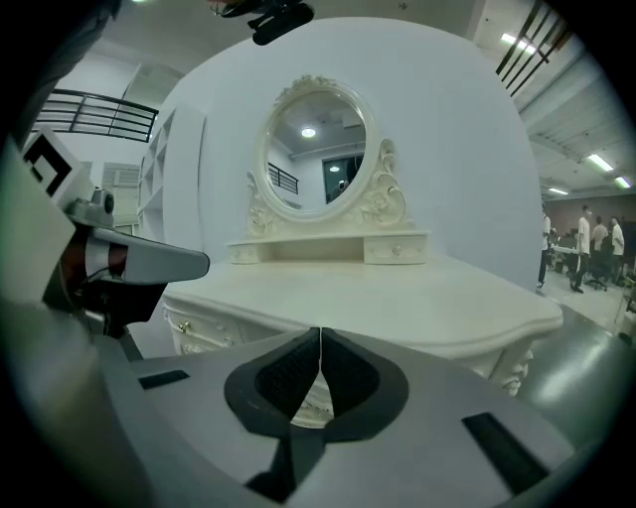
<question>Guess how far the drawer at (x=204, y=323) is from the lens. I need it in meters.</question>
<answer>approximately 0.257 meters</answer>
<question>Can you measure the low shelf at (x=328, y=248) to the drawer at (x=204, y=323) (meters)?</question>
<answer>approximately 0.404 meters</answer>
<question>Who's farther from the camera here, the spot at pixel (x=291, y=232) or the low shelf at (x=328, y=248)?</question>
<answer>the spot at pixel (x=291, y=232)</answer>
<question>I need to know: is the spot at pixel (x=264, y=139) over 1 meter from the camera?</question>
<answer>nope</answer>
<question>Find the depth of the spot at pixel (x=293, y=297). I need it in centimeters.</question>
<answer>approximately 22.5 centimeters</answer>
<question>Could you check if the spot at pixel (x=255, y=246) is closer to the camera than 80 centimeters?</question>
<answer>yep</answer>
